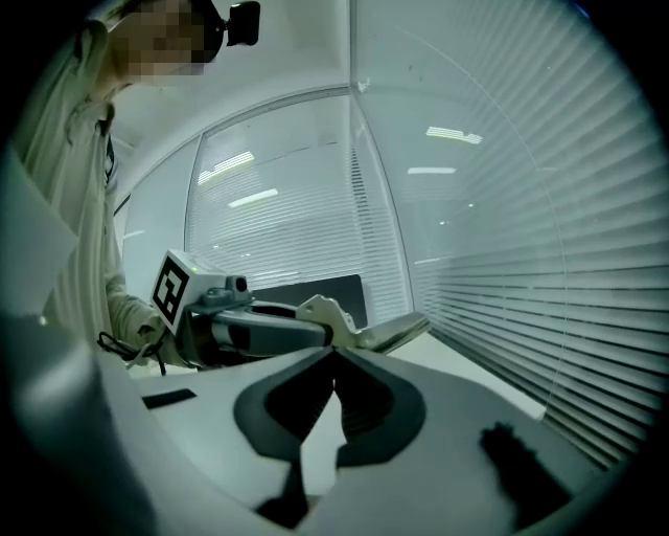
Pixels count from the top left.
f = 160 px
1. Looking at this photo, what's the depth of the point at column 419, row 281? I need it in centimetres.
about 61.5 centimetres
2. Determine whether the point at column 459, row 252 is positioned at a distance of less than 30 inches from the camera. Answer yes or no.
yes
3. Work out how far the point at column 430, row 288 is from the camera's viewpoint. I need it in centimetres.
about 54.5 centimetres
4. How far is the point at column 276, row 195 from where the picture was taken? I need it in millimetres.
about 776 millimetres
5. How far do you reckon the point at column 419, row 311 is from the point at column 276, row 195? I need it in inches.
about 35.7 inches
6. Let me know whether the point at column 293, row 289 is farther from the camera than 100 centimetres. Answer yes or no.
no
